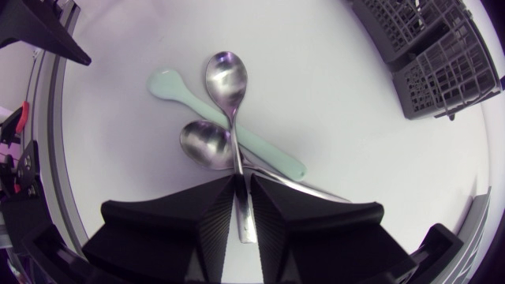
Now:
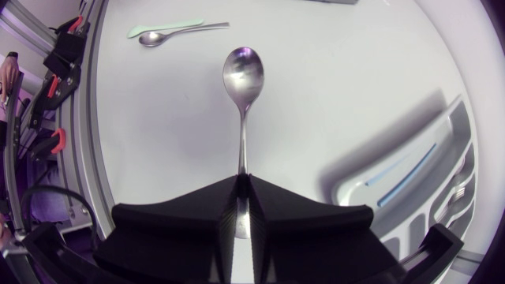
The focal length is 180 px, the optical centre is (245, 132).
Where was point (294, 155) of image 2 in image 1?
out of view
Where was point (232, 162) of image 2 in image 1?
out of view
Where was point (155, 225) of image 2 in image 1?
on the gripper
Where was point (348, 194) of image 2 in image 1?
out of view
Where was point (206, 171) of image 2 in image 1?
out of view
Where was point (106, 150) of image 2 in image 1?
out of view
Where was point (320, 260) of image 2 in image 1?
on the gripper
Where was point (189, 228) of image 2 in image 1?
on the gripper
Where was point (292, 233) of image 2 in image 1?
on the gripper
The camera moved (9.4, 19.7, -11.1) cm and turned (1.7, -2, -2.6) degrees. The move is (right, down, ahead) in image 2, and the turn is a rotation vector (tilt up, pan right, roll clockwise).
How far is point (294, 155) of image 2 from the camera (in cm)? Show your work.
In image 1: out of view, so can't triangulate
Depth ~ 18.2 cm
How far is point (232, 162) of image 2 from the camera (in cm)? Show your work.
In image 1: out of view, so can't triangulate
Depth ~ 18.2 cm
